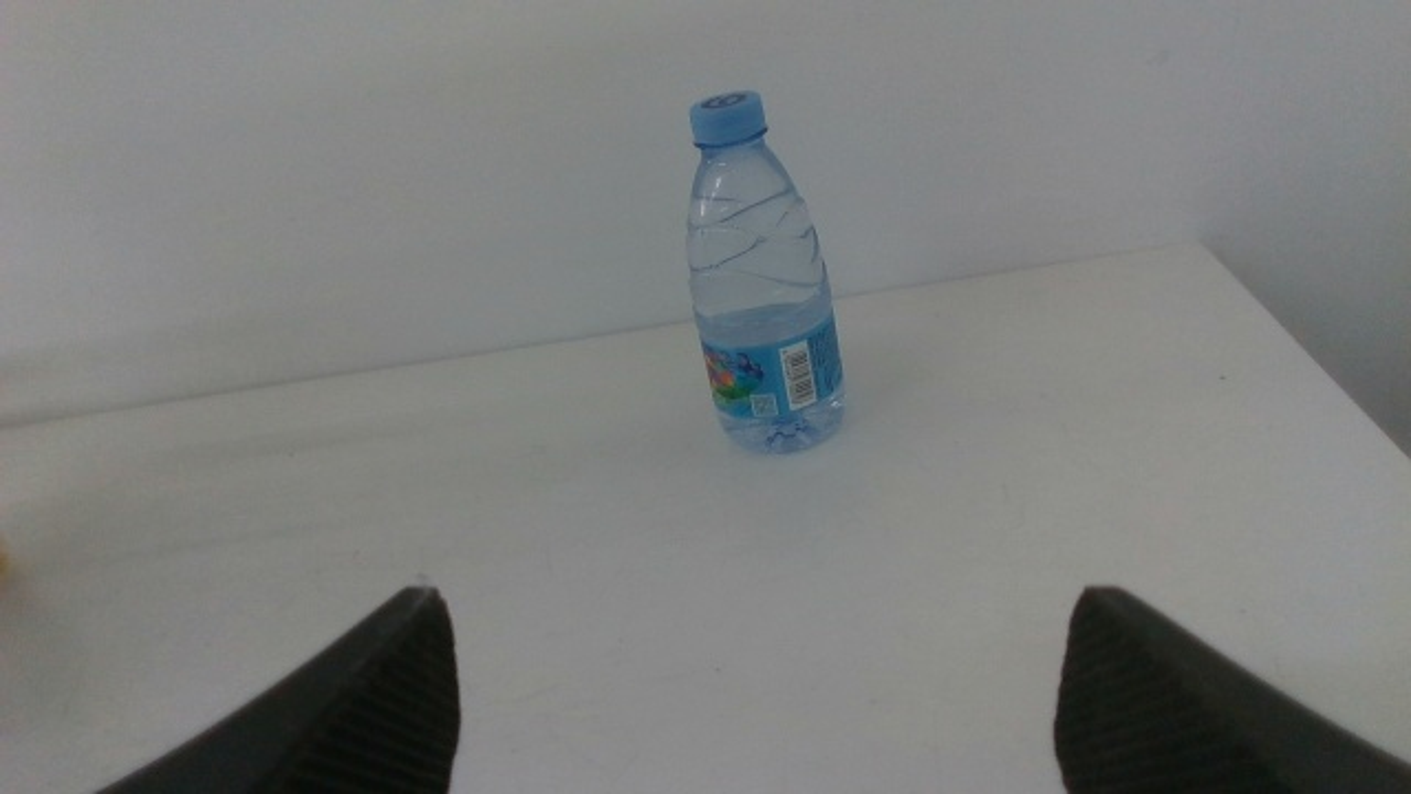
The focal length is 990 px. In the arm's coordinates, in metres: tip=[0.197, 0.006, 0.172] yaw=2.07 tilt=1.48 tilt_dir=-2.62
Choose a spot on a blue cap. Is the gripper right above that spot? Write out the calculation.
Blue cap: pixel (728, 117)
Where the gripper would land: below the image
Gap right in the image ≈ 0.004 m
Gap up in the image ≈ 0.345 m
Image right, in the arm's axes = (cos(yaw), sin(yaw)) = (cos(2.07), sin(2.07)) = (-0.479, 0.878)
Image up, in the arm's axes = (-sin(yaw), cos(yaw)) = (-0.878, -0.479)
Move = gap right × image right + gap up × image up = 0.004 × (-0.479, 0.878) + 0.345 × (-0.878, -0.479) = (-0.305, -0.162) m
New position = tip + move = (0.197, 0.006) + (-0.305, -0.162) = (-0.108, -0.156) m
Length of the move = √((-0.305)² + (-0.162)²) = 0.345 m
Lined up (within 0.02 m)? 0.345 ≥ 0.02, so no
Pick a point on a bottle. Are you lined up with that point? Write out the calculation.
Bottle: pixel (761, 296)
Where the gripper would land: below the image
Gap right in the image ≈ 0.004 m
Gap up in the image ≈ 0.337 m
Image right, in the arm's axes = (cos(yaw), sin(yaw)) = (cos(2.07), sin(2.07)) = (-0.479, 0.878)
Image up, in the arm's axes = (-sin(yaw), cos(yaw)) = (-0.878, -0.479)
Move = gap right × image right + gap up × image up = 0.004 × (-0.479, 0.878) + 0.337 × (-0.878, -0.479) = (-0.298, -0.158) m
New position = tip + move = (0.197, 0.006) + (-0.298, -0.158) = (-0.101, -0.152) m
Length of the move = √((-0.298)² + (-0.158)²) = 0.337 m
Lined up (within 0.02 m)? 0.337 ≥ 0.02, so no
